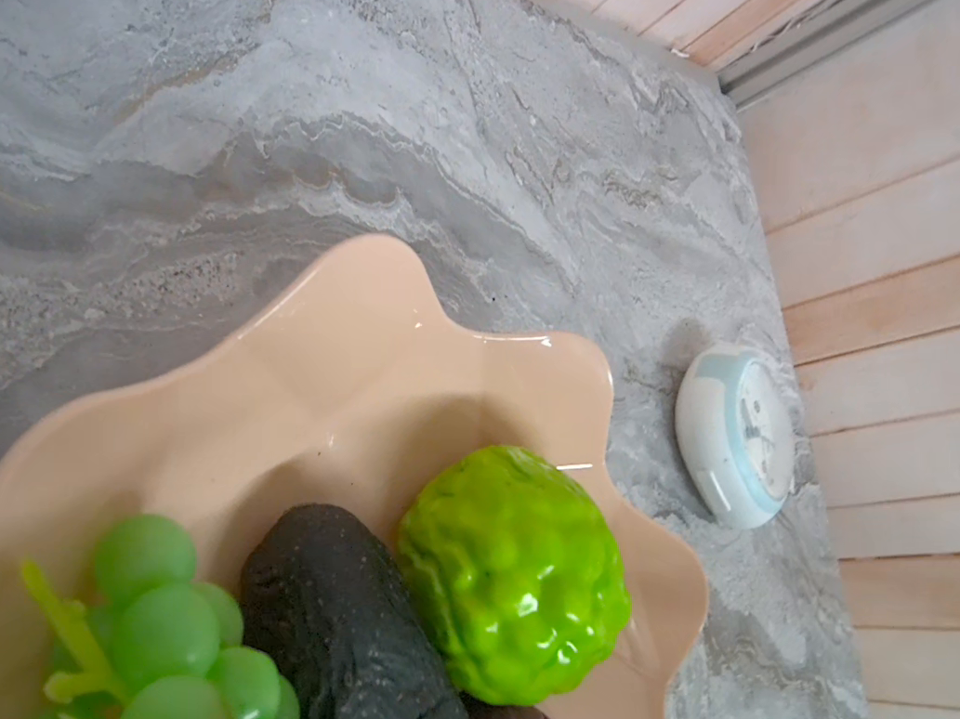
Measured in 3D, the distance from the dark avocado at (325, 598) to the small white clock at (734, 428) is 0.29 metres.
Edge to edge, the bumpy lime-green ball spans 0.06 metres.
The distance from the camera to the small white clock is 0.36 metres.
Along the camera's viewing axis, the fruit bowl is 0.17 metres out.
